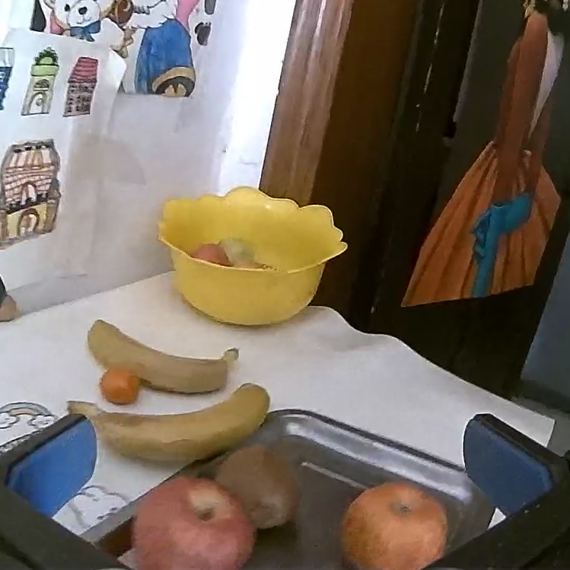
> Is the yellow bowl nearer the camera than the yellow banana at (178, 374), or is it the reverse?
yellow banana
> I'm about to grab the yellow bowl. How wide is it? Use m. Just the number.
0.198
